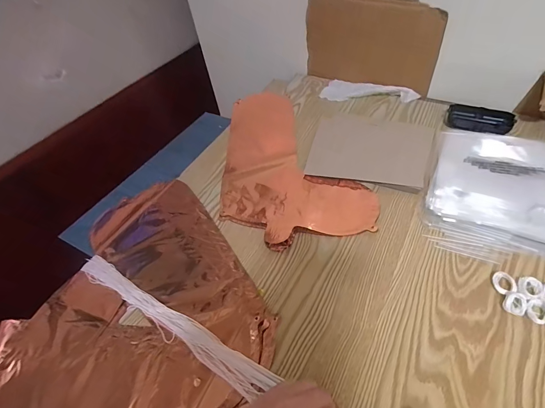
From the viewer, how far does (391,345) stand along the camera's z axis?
35.7cm

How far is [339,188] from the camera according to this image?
526mm

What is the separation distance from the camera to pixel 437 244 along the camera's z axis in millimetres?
435

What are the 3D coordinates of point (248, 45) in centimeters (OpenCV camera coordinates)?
(-7.9, -53.7, 109.3)

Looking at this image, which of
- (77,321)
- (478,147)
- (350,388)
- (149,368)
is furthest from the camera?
(478,147)

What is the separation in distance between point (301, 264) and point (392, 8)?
0.498 meters

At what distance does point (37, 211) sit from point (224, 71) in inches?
26.31

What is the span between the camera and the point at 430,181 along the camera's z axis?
1.654ft

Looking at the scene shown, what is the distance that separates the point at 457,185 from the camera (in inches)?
19.30

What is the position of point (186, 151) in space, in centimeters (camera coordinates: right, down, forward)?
(-17.7, -10.9, 67.7)

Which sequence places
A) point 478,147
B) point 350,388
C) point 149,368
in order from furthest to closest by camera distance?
point 478,147
point 149,368
point 350,388

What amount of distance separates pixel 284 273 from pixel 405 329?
0.164m

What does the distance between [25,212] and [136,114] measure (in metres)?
0.390

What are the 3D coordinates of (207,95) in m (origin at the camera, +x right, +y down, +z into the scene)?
(-0.243, -0.411, 1.225)

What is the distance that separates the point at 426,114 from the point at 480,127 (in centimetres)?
10.2

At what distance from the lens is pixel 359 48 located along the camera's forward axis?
0.635 metres

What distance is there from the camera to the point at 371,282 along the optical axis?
411 millimetres

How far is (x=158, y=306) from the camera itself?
0.421m

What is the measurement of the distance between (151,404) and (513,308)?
0.418 m

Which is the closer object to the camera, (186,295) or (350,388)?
(350,388)

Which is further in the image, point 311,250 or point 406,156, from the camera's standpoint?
point 406,156

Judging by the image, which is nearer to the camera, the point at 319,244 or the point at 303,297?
the point at 303,297

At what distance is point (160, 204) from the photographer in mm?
553
